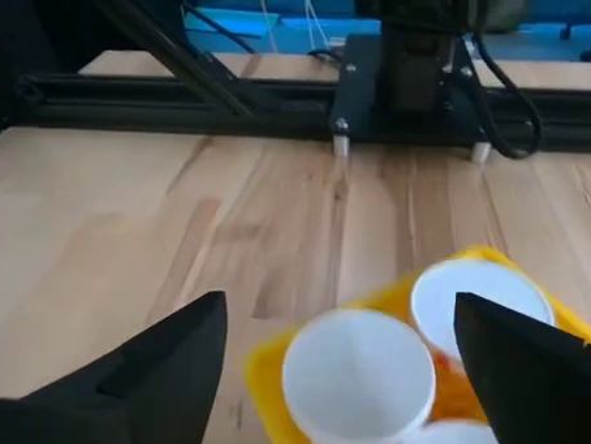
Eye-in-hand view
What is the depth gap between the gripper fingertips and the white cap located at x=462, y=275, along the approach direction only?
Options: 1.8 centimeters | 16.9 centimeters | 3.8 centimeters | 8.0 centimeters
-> 3.8 centimeters
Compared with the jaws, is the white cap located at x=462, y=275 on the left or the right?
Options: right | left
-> right
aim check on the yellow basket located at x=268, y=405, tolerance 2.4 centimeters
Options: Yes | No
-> No
